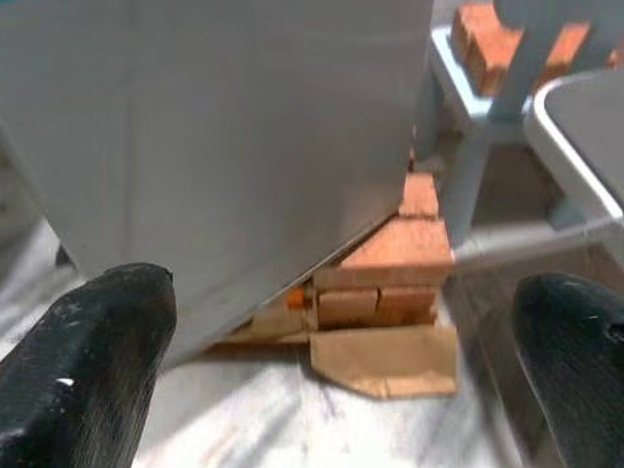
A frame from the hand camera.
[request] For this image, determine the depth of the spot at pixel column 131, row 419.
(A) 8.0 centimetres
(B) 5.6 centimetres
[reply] (A)
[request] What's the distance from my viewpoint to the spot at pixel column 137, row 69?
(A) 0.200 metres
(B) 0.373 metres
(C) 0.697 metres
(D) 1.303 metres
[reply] (B)
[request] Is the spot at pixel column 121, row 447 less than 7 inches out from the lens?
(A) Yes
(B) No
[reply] (A)
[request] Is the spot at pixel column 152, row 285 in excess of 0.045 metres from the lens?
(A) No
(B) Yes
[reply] (B)
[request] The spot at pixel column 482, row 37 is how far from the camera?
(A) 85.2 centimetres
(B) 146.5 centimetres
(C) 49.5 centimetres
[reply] (A)
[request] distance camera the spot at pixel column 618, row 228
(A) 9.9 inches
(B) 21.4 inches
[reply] (B)
